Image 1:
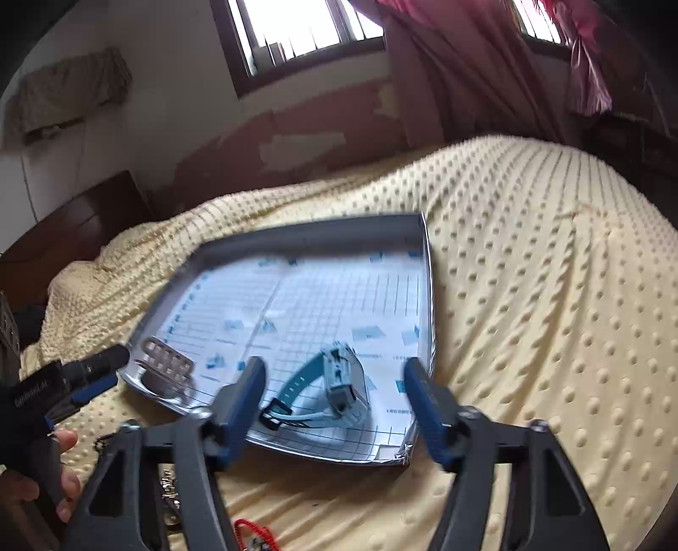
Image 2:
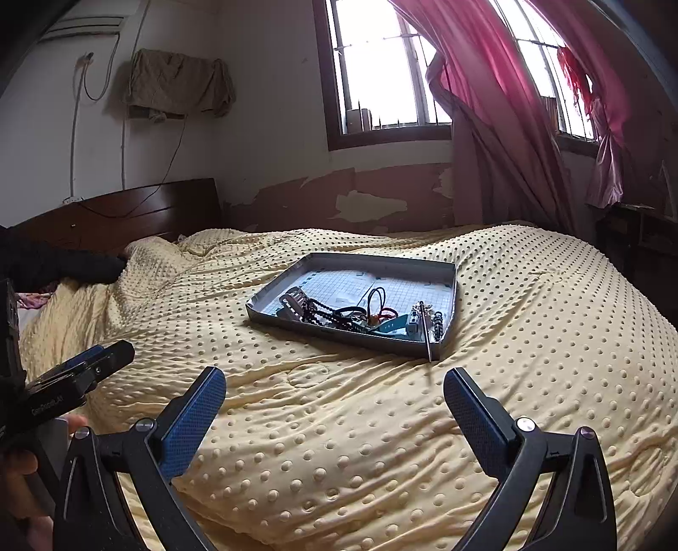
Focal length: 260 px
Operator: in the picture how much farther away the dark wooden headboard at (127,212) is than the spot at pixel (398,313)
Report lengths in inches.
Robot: around 23 inches
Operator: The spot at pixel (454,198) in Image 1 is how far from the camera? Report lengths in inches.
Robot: around 11 inches
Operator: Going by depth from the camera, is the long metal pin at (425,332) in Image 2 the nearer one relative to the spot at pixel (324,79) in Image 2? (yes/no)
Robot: yes
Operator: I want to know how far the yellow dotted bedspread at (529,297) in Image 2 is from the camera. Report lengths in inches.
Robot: around 13 inches
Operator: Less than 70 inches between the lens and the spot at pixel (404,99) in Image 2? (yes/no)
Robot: yes
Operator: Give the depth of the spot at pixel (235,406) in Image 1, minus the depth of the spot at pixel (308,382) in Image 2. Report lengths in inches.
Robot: -9 inches
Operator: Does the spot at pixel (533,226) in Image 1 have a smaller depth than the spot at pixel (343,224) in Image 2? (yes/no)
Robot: yes
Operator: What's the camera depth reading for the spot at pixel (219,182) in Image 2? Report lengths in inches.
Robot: around 63 inches
